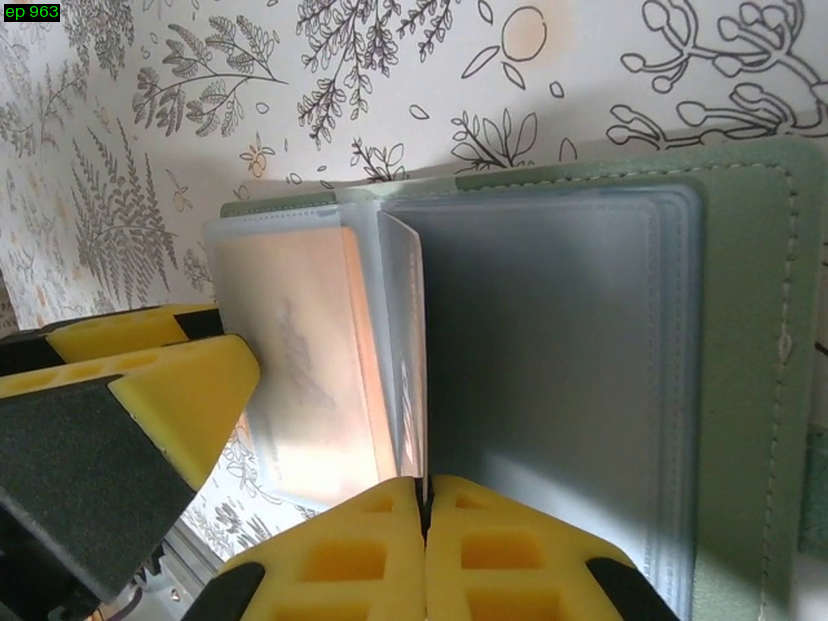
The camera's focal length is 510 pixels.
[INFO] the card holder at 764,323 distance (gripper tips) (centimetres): 6.2
